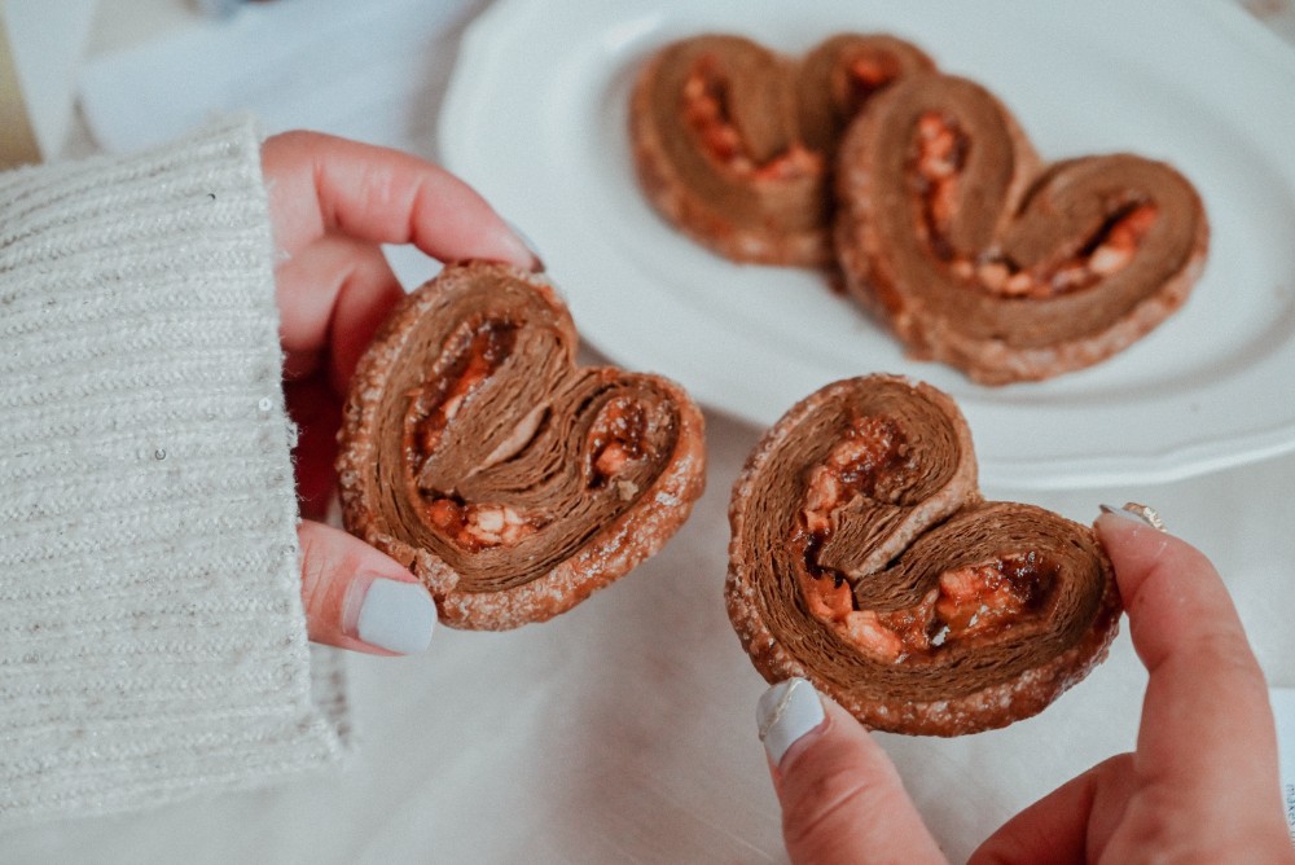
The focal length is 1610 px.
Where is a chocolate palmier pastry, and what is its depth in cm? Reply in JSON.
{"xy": [908, 566], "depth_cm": 25.2}
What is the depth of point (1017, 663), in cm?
24.8
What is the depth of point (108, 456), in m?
0.25
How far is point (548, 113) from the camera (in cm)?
34.8
